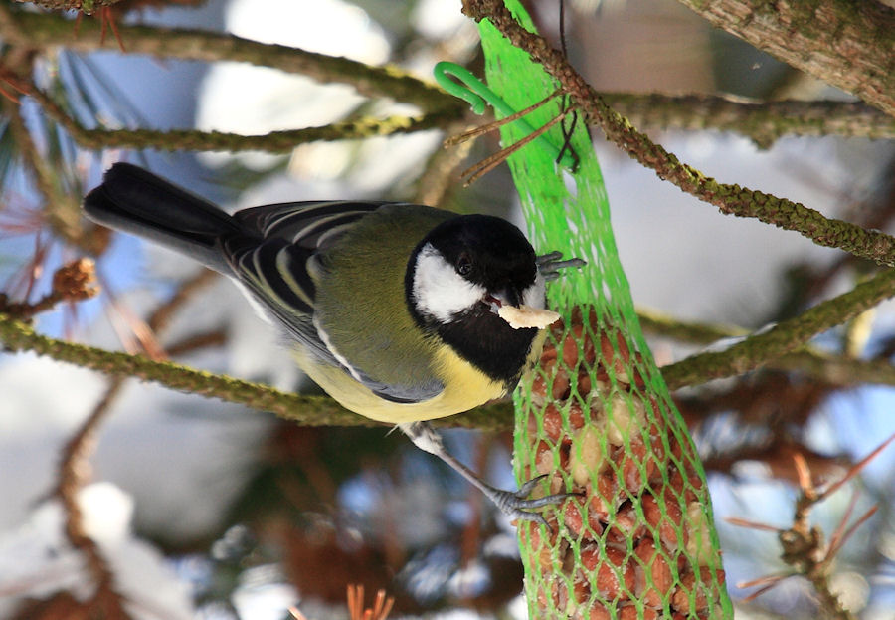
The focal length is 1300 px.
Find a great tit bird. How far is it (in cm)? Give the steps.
Location: (366, 295)
Endpoints: (103, 179), (529, 366)
Size in the image = sqrt((529 - 103)**2 + (366 - 179)**2) = 465 px
Physical size ~ 11.8 cm
Distance = focal length * physical size / size in the image = 1300 * 11.8 / 465 = 33.0 cm
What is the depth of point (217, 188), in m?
0.45
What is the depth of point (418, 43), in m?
0.44
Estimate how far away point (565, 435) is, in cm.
29.1
